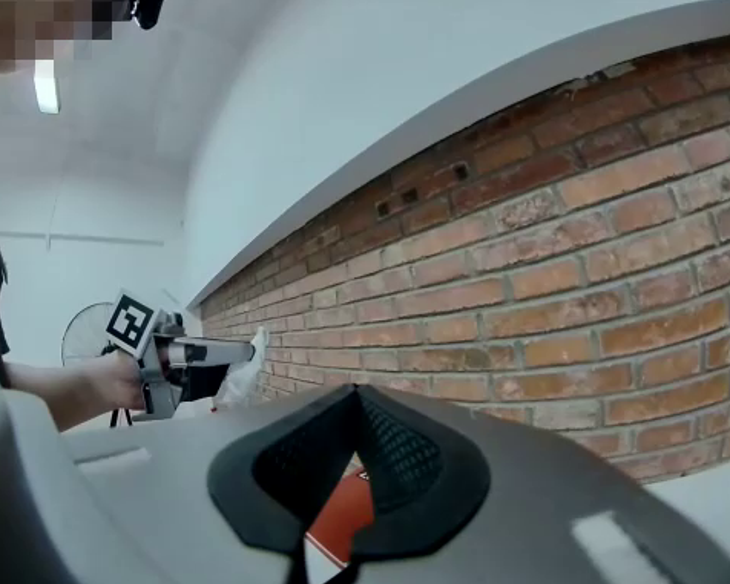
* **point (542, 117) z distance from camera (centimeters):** 28.3
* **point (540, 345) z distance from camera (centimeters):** 32.6
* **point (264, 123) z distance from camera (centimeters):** 67.4
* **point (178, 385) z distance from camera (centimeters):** 24.3
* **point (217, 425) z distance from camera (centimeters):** 6.5
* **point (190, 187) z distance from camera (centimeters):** 189.5
